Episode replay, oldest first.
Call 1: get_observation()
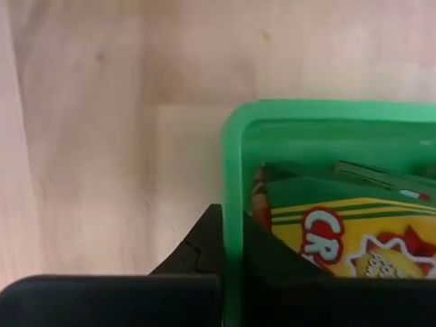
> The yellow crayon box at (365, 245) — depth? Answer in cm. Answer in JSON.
{"value_cm": 11.0}
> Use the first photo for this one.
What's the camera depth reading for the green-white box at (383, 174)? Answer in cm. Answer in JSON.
{"value_cm": 13.1}
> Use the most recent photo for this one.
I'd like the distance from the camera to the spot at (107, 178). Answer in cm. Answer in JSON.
{"value_cm": 11.9}
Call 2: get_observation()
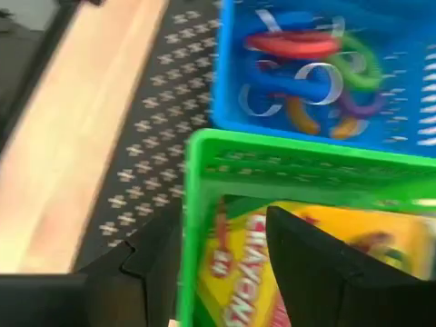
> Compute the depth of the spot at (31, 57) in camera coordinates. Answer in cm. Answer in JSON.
{"value_cm": 29.4}
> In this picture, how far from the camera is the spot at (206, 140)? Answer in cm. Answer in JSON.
{"value_cm": 13.0}
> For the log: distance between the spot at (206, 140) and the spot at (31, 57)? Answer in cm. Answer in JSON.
{"value_cm": 26.9}
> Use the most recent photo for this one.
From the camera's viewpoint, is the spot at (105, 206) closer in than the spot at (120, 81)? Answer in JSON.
{"value": true}
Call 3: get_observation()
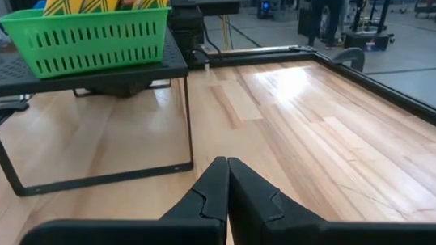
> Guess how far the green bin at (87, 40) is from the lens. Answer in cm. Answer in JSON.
{"value_cm": 24.1}
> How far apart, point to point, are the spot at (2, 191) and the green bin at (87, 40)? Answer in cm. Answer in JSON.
{"value_cm": 22.3}
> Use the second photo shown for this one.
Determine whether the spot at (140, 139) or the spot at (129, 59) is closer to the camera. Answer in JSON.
{"value": "spot at (140, 139)"}
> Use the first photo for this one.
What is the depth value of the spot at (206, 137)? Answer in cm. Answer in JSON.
{"value_cm": 12.3}
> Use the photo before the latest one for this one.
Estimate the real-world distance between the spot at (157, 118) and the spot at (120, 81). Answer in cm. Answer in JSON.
{"value_cm": 16.4}
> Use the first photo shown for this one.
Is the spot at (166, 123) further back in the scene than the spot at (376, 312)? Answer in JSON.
{"value": true}
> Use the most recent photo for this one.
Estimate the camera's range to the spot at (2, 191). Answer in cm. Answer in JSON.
{"value_cm": 30.5}
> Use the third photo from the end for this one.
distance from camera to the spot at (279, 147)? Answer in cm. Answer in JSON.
{"value_cm": 13.2}
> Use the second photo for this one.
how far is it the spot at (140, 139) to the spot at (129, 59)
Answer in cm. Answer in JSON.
{"value_cm": 18.6}
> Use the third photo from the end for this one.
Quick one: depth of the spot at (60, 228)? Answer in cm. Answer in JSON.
{"value_cm": 12.0}
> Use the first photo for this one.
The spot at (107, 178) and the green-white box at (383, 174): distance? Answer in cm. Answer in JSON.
{"value_cm": 11.7}
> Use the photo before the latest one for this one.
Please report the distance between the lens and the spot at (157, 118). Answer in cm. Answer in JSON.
{"value_cm": 17.9}
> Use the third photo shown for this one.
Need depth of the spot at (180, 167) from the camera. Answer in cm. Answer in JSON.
{"value_cm": 34.5}
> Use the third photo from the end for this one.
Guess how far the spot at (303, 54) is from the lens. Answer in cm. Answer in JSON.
{"value_cm": 12.2}
